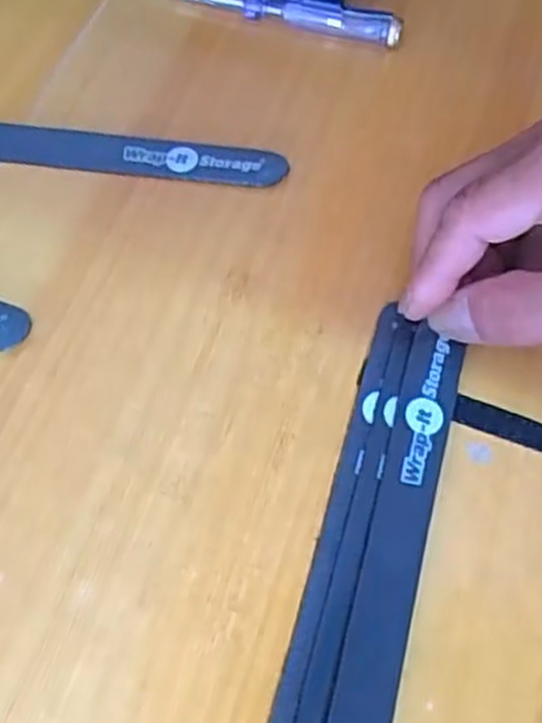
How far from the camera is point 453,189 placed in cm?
27.2

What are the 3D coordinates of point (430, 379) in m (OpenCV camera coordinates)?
(0.056, 0.006, 0.281)

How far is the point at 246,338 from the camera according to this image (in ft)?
0.961

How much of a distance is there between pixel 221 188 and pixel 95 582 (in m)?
0.154

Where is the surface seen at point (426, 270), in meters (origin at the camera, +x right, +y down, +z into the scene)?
(0.053, -0.031, 0.267)

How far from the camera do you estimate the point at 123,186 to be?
12.49 inches

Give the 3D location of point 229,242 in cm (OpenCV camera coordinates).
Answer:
(-1.6, -4.7, 30.8)

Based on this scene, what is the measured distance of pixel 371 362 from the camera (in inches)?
11.39

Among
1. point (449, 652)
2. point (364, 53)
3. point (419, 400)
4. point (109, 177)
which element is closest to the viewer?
point (449, 652)

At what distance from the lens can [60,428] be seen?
27.6 cm

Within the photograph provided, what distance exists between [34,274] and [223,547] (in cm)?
12.4

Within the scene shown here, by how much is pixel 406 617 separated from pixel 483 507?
44mm

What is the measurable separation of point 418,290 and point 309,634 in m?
0.115

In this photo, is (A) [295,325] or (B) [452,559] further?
(A) [295,325]

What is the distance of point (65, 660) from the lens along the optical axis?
25.0 cm

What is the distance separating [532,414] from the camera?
284mm

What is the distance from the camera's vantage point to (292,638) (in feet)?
0.833

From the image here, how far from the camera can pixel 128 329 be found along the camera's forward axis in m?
0.291

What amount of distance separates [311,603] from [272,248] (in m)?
0.129

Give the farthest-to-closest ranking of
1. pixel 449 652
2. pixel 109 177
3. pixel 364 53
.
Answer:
1. pixel 364 53
2. pixel 109 177
3. pixel 449 652

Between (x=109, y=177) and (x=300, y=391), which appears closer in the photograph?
(x=300, y=391)

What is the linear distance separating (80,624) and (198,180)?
16.8 centimetres

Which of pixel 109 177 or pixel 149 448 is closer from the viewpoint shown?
pixel 149 448
